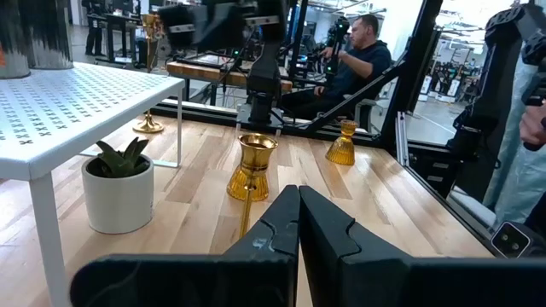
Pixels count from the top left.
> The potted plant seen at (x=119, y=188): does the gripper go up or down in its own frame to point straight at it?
down
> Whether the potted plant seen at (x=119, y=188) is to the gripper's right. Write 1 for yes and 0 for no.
0
